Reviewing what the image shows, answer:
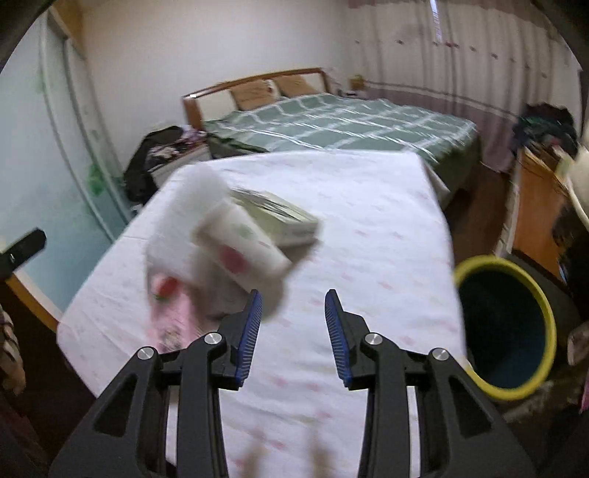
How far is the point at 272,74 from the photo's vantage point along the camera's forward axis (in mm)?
2163

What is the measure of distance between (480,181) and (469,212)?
2.457ft

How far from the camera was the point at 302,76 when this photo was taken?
2.340 meters

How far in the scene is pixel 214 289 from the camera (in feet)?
0.735

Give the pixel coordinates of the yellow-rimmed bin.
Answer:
[512, 331]

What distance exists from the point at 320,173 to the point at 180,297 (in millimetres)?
337

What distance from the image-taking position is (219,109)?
6.656 feet

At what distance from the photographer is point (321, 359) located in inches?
6.89

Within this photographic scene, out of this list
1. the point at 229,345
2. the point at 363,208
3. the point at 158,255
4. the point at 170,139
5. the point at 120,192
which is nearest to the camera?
the point at 229,345

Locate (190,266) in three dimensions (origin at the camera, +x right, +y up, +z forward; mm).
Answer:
(-99, -25, 203)

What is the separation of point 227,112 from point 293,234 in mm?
2384

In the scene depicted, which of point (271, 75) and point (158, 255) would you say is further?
point (271, 75)

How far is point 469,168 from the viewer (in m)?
1.299

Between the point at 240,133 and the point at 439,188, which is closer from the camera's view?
the point at 439,188

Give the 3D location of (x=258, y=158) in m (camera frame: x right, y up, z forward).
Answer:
(-0.082, 0.194, 0.506)

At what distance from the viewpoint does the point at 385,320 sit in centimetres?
19.1

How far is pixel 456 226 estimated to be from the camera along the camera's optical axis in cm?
132.9

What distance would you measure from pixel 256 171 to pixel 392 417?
0.490m
